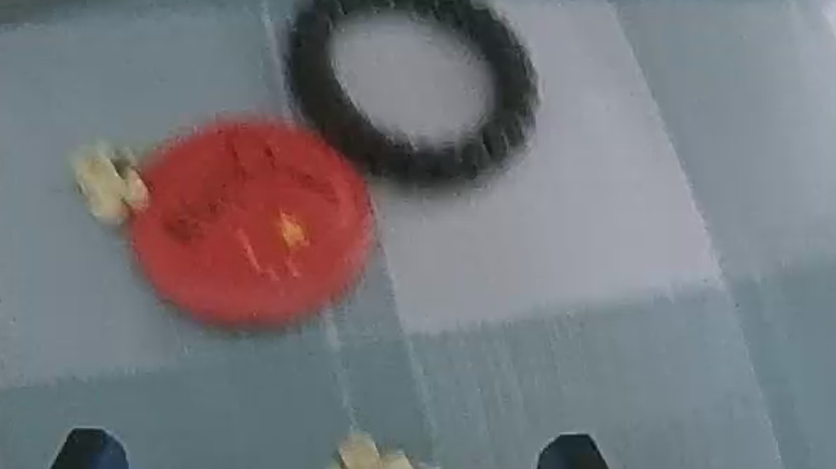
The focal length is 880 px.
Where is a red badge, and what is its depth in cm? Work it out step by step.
Location: (252, 230)
Edge pixels: (129, 223), (371, 223)
Span in the image = 371 − 129 = 242 px
Physical span ≈ 4.2 cm
Depth = focal length × physical span / span in the image = 880 × 4.2 / 242 = 15.3 cm
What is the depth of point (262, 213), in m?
0.151
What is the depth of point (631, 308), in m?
0.161
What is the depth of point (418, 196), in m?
0.165
